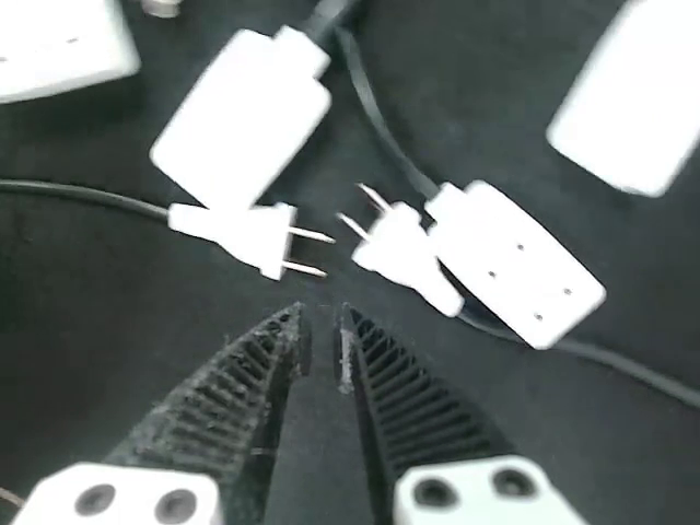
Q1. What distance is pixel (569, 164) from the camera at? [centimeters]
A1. Around 16.4 cm.

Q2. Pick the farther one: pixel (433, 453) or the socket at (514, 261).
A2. That would be the socket at (514, 261).

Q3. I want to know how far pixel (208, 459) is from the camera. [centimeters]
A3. It's about 8.3 cm away.

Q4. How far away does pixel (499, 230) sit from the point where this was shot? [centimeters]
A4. 15.5 cm.

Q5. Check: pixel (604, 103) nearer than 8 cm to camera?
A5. no

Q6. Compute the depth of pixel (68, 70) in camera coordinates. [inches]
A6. Somewhere near 5.4 in.

